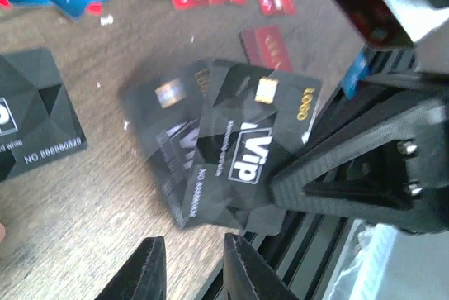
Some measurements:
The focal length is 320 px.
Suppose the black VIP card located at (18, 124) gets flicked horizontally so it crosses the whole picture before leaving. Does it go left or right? right
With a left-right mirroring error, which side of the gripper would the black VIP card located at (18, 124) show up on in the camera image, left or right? right
